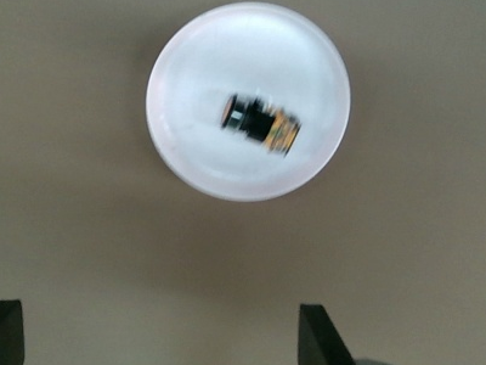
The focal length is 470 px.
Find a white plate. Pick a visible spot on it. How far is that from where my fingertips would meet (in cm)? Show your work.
Where the fingertips would meet: pixel (165, 315), depth ≈ 16.4 cm
White plate: pixel (261, 50), depth ≈ 42.8 cm
Forward = object depth - fingertip depth = 42.8 - 16.4 = 26.4 cm
Right of the fingertips ≈ 7.0 cm
Down from the fingertips ≈ -14.5 cm
Straight-line distance = sqrt(forward^2 + right^2 + down^2) = sqrt(26.4^2 + 7.0^2 + (-14.5)^2) = 30.9 cm
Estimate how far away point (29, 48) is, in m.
0.450
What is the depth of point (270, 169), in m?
0.463
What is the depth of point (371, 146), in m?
0.452
